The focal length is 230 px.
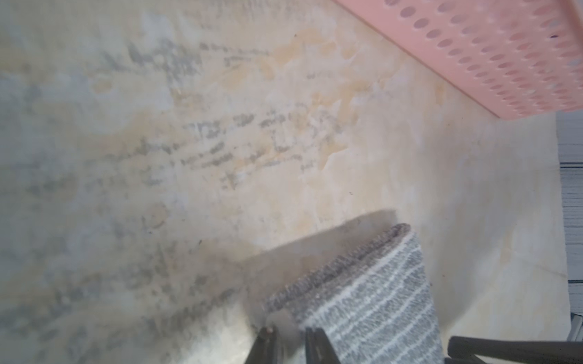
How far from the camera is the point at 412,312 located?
0.141 metres

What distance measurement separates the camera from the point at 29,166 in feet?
0.242

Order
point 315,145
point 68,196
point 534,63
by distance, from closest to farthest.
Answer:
point 68,196
point 315,145
point 534,63

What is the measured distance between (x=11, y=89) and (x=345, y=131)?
14.7 cm

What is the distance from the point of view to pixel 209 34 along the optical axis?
0.357ft

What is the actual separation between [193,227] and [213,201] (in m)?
0.014

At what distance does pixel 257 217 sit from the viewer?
0.116 meters

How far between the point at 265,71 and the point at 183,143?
0.181 ft

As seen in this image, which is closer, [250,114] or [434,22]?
[250,114]

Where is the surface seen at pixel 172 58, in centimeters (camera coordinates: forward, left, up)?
(10.0, 5.0, 4.8)

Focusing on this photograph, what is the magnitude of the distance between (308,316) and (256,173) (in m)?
0.068

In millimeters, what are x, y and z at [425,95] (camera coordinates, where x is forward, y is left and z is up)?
(204, -111, 67)

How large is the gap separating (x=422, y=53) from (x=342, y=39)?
0.071 m

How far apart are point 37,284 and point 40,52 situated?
72 mm

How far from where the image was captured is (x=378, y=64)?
172 millimetres

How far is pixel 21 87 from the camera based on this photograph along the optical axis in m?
0.074

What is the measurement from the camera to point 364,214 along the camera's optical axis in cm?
15.8

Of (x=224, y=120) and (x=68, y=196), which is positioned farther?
(x=224, y=120)

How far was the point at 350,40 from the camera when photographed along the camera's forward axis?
158 millimetres

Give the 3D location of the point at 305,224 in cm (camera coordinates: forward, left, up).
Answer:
(13.2, -0.8, -2.3)

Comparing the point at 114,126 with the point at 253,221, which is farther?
the point at 253,221

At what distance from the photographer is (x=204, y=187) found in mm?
103

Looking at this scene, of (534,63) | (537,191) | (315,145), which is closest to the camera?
(315,145)
